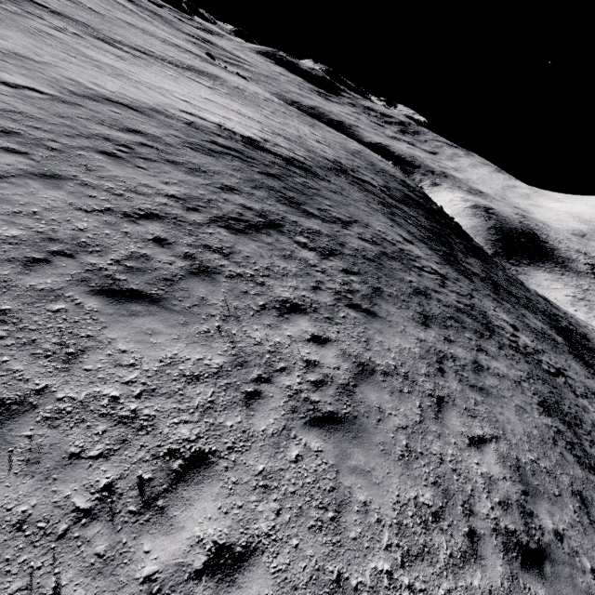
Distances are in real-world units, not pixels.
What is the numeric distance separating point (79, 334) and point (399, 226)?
1899 cm

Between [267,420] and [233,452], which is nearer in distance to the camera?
[233,452]

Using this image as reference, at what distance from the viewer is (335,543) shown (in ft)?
12.1

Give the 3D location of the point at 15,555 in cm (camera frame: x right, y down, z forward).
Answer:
(-241, 220, 254)

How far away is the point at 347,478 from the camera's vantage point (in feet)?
14.5

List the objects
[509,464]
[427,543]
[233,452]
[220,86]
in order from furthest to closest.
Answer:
[220,86]
[509,464]
[427,543]
[233,452]

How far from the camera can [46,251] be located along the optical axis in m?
5.07

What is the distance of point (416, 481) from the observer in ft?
16.4

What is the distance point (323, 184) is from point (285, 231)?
348 inches

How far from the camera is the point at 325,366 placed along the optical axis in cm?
604

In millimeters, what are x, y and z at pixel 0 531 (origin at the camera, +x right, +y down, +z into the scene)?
(-2599, 2046, 2604)

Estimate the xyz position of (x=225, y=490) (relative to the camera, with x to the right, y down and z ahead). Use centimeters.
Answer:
(-87, 233, 359)

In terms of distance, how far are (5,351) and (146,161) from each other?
25.0 feet

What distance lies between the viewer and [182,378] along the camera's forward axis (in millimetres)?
4449

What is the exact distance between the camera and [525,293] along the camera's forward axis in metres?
31.0

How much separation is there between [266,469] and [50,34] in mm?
24515

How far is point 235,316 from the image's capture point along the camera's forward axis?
599 cm

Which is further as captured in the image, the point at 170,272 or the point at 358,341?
the point at 358,341

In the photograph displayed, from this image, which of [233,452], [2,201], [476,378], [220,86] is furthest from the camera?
[220,86]

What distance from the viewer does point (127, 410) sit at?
12.4 ft

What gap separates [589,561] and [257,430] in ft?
22.9

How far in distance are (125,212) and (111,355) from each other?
13.2ft

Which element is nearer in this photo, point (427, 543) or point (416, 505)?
point (427, 543)
